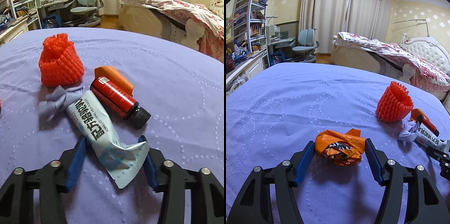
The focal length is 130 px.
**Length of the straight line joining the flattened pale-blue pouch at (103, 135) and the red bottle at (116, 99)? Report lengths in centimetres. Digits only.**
4.0

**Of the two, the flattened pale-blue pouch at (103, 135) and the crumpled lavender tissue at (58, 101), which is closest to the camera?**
flattened pale-blue pouch

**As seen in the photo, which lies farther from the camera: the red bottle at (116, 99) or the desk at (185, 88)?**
desk

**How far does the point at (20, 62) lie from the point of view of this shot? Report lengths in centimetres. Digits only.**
22.7

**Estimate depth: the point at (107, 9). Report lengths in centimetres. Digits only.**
208.2

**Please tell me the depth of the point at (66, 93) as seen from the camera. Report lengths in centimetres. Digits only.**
13.7

